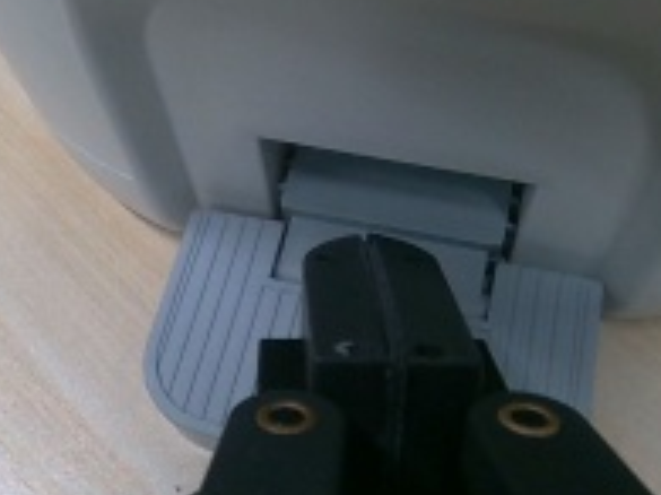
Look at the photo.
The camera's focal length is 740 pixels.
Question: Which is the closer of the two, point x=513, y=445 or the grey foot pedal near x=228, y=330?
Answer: Point x=513, y=445 is nearer.

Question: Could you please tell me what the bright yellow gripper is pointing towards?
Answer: The gripper is actually black, and it is pointing towards a grey plastic object with a ridged base.

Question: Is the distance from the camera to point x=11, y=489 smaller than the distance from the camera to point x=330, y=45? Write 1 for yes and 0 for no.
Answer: 0

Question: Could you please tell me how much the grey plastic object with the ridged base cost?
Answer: I'm sorry, but the photo doesn't show what it cost.

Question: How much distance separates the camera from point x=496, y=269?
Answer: 9.9 centimeters.

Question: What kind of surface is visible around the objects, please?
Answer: A light, wood-look surface.

